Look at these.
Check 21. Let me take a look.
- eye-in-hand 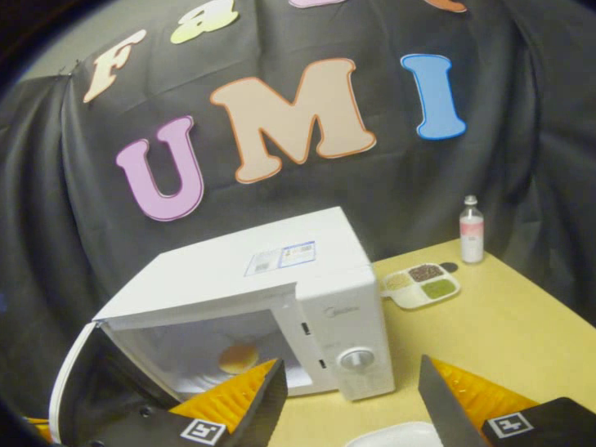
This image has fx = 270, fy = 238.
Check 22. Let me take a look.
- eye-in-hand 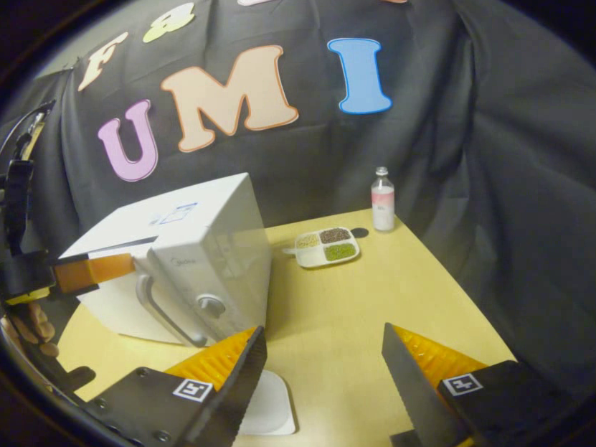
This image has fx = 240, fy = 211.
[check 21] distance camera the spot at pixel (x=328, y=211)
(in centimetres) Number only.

48

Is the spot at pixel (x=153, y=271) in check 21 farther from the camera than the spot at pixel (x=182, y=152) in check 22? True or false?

false

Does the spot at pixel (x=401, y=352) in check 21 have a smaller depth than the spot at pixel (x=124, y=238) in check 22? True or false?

false

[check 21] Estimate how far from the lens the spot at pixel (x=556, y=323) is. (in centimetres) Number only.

25

